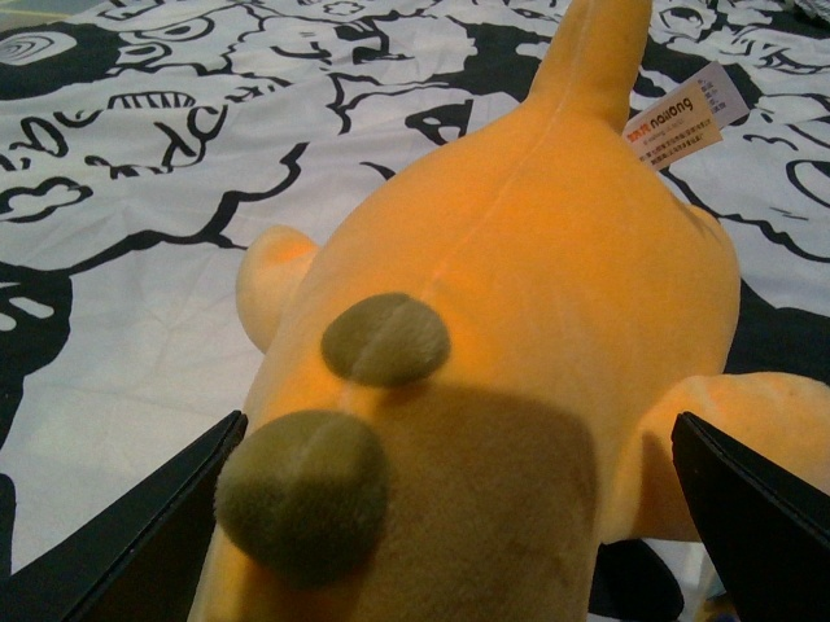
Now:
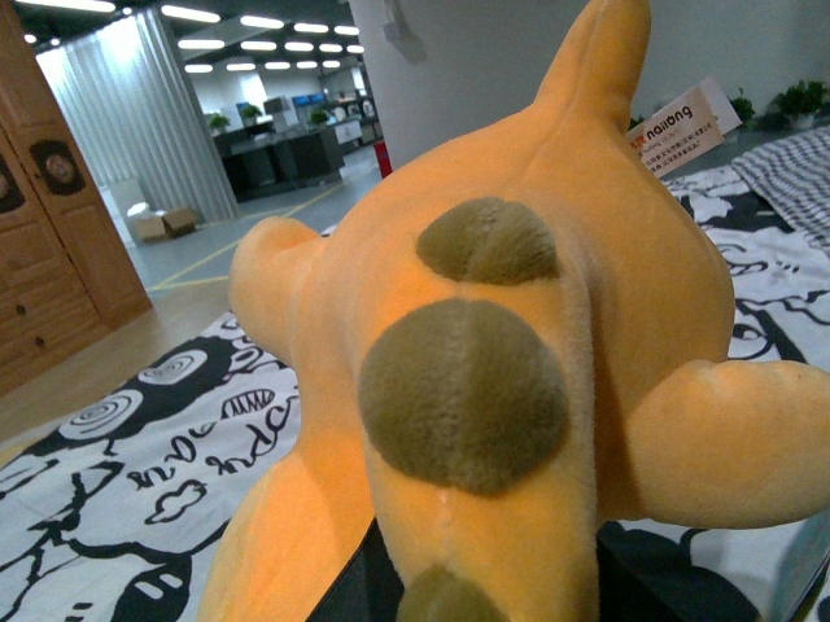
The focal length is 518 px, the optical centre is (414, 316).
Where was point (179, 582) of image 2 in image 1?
[48, 310]
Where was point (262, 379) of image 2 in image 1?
[172, 82]
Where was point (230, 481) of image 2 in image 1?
[133, 187]
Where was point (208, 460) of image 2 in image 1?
[89, 160]
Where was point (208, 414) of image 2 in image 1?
[84, 104]
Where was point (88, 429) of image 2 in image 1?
out of view
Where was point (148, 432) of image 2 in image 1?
out of view
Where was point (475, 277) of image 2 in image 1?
moved
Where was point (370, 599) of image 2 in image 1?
on the gripper
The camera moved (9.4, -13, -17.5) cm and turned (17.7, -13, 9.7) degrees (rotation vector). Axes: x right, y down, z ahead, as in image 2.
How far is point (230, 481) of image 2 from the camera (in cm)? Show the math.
Match in image 1: (133, 187)
Lens distortion: small
Corrected for the turn = (133, 187) rotated by (-17.7, 13, -9.7) degrees = (271, 388)
Parallax in y = 388 − 481 = -93 px
Pixels from centre = 388 − 316 = 72 px
Depth = (focal length × move down − pixels from centre × move ahead) ÷ parallax = (518 × (-13) − 72 × (-17.5)) ÷ (-93) = (-6734 − (-1260)) ÷ (-93) = -5474 ÷ (-93) = 58.9 cm
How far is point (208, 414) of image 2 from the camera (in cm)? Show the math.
Match in image 1: (84, 104)
Lens distortion: small
Corrected for the turn = (84, 104) rotated by (-17.7, 13, -9.7) degrees = (230, 326)
Parallax in y = 326 − 414 = -88 px
Pixels from centre = 326 − 316 = 10 px
Depth = (focal length × move down − pixels from centre × move ahead) ÷ parallax = (518 × (-13) − 10 × (-17.5)) ÷ (-88) = (-6734 − (-175)) ÷ (-88) = -6559 ÷ (-88) = 74.5 cm
